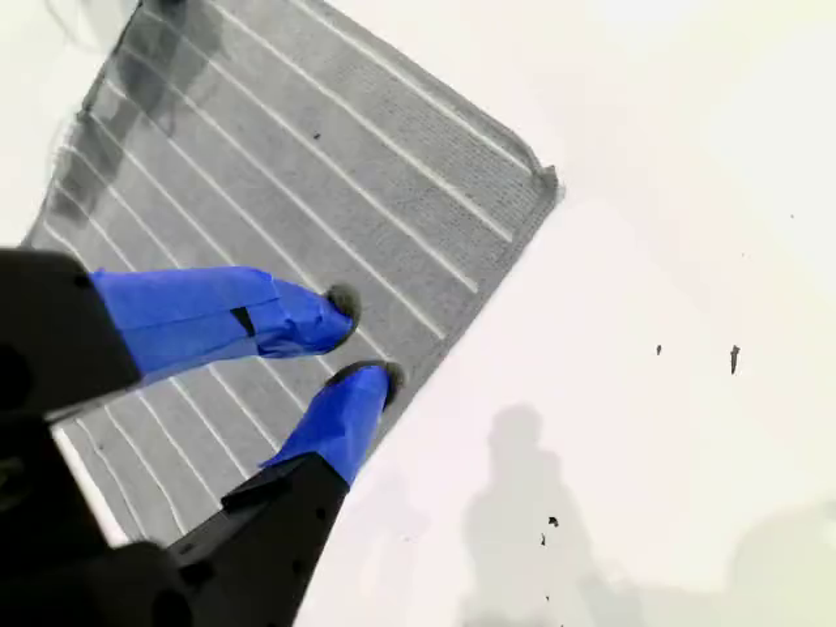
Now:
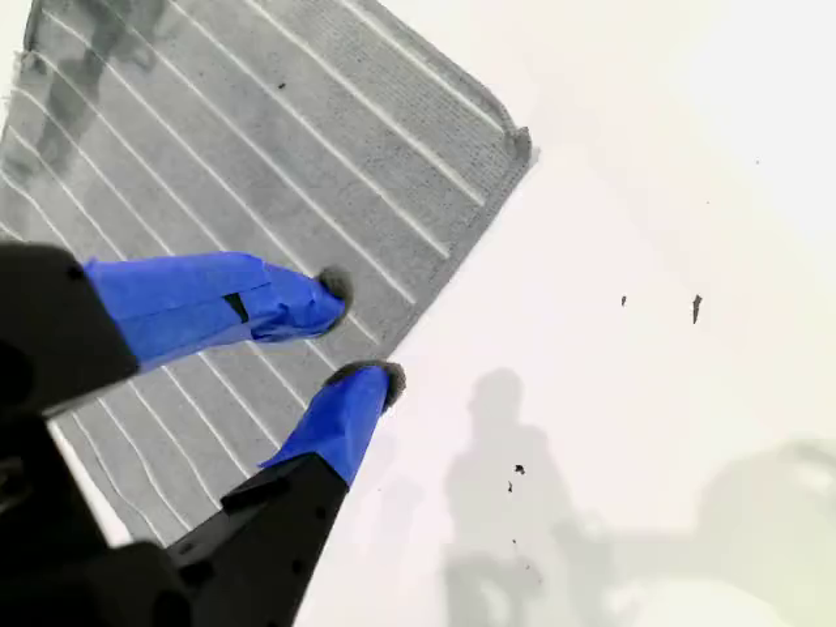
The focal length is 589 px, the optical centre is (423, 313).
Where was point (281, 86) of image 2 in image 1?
[316, 137]
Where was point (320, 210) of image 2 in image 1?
[352, 251]
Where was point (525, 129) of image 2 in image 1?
[552, 168]
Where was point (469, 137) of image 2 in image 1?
[496, 178]
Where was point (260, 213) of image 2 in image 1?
[293, 255]
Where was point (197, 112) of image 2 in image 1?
[236, 163]
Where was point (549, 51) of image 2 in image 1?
[572, 96]
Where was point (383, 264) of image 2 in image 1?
[413, 301]
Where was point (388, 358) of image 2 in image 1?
[418, 393]
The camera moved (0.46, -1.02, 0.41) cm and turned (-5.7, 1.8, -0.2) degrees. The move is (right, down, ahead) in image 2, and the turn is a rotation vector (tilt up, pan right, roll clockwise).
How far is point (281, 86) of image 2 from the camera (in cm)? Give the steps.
Same point in image 1: (316, 137)
Lens distortion: small
Corrected for the turn = (316, 137) rotated by (5.7, -1.8, 0.2) degrees = (293, 69)
Disparity in y = 69 − 86 = -17 px
Pixels from centre = 69 − 313 = -244 px
Depth = (focal length × move down − pixels from centre × move ahead) / disparity = (589 × (-1.02) − (-244) × 0.41) / (-17) = (-600.78 − (-100.04)) / (-17) = -500.74 / (-17) = 29.5 cm
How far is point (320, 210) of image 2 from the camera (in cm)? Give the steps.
Same point in image 1: (352, 251)
Lens distortion: small
Corrected for the turn = (352, 251) rotated by (5.7, -1.8, 0.2) degrees = (332, 190)
Disparity in y = 190 − 210 = -20 px
Pixels from centre = 190 − 313 = -123 px
Depth = (focal length × move down − pixels from centre × move ahead) / disparity = (589 × (-1.02) − (-123) × 0.41) / (-20) = (-600.78 − (-50.43)) / (-20) = -550.35 / (-20) = 27.5 cm
